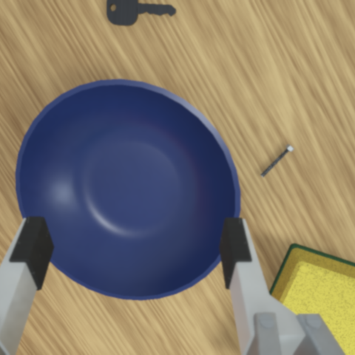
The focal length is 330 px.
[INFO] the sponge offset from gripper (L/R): right 12 cm
